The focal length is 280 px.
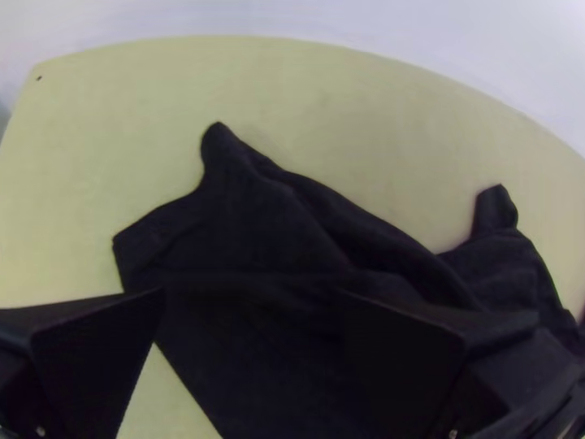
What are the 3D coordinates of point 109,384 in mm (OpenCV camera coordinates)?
(-48, 46, 54)

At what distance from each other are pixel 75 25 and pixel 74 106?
0.21 m

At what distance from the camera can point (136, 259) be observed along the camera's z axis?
0.488 feet

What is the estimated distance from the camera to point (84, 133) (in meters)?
0.17

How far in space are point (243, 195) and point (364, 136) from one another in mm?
104

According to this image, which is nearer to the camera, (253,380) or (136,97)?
(253,380)

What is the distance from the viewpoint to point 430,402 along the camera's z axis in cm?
4.9

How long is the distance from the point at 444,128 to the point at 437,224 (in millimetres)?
91

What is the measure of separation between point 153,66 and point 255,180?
0.14 metres

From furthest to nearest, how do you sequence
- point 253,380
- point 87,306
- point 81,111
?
1. point 81,111
2. point 253,380
3. point 87,306

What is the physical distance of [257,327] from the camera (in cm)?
14.8

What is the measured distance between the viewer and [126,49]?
0.622ft

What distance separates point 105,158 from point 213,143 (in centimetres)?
8.4

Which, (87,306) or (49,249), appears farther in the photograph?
(49,249)

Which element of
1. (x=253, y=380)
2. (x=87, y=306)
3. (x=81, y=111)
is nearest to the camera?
(x=87, y=306)

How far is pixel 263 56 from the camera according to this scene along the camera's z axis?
7.98 inches

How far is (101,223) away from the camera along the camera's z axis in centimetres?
15.8

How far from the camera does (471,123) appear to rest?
224mm

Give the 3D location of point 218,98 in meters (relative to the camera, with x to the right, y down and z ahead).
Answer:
(-0.052, -0.090, 0.188)

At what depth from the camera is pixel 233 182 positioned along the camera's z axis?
15.9 centimetres

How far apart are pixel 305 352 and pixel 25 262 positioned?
21.5 cm

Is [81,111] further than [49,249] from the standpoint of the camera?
Yes

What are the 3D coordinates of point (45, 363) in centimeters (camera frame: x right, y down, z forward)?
(-4.6, 2.8, 3.2)
